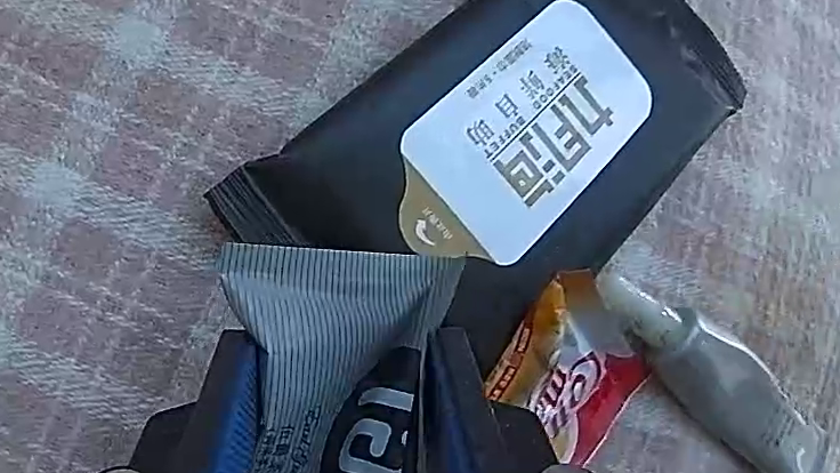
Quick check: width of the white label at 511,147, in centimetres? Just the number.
3.7

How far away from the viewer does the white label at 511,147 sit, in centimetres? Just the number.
15.4

